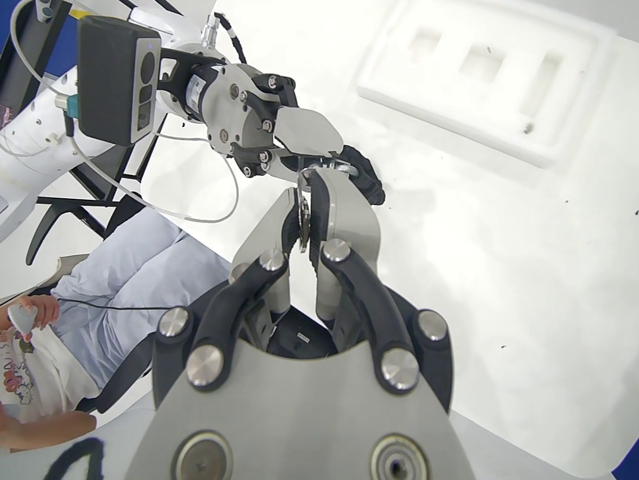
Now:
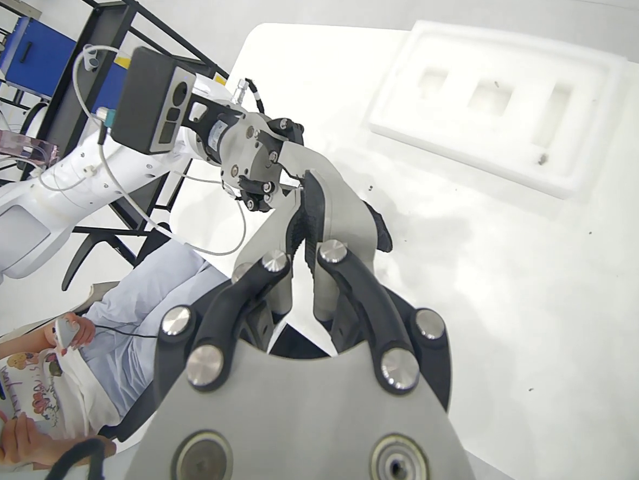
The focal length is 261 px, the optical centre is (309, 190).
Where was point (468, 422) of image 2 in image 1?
hidden
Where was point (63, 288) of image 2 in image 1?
[28, 262]
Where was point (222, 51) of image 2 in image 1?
[194, 2]
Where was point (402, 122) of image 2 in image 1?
[392, 86]
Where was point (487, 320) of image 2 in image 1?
[465, 282]
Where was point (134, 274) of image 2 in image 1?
[104, 246]
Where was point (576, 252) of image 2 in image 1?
[552, 219]
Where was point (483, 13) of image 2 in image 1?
out of view
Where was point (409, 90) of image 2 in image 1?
[400, 52]
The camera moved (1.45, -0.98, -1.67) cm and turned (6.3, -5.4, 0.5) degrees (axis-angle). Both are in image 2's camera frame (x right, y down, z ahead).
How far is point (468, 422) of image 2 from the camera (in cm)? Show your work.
In image 1: hidden, so can't triangulate
Estimated depth ≈ 33.1 cm
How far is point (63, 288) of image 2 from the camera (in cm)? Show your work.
In image 1: (28, 262)
Lens distortion: too large to triangulate
Estimated depth ≈ 83.7 cm
